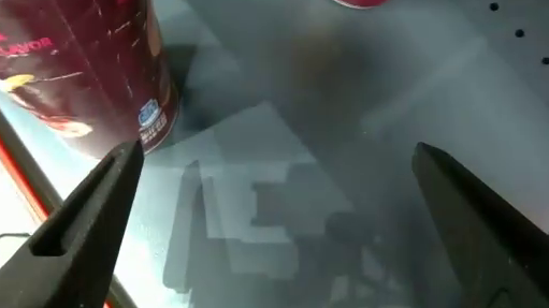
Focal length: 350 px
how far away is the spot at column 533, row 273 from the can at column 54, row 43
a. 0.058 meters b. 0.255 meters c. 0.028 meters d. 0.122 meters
d
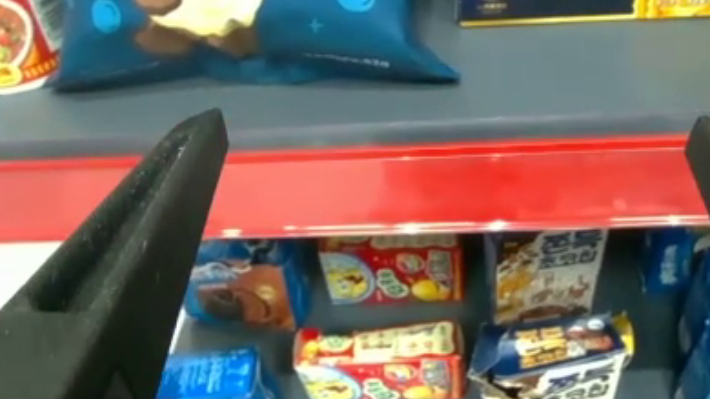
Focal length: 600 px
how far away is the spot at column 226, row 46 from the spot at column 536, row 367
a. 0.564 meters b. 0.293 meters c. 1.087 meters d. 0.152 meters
b
